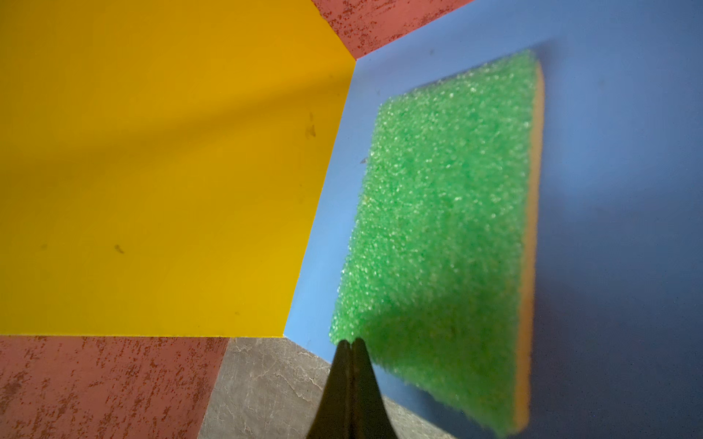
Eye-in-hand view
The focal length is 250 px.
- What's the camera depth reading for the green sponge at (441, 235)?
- I'd estimate 9.2 cm.
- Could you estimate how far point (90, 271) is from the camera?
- The depth is 9.0 cm.
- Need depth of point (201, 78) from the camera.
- It's about 11.6 cm away.
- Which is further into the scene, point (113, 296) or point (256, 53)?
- Point (256, 53) is the farther one.
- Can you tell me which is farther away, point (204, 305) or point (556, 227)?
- Point (204, 305) is the more distant one.
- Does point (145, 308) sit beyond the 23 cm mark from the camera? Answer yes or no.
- no
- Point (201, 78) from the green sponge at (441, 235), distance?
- I'd say 12.7 cm.
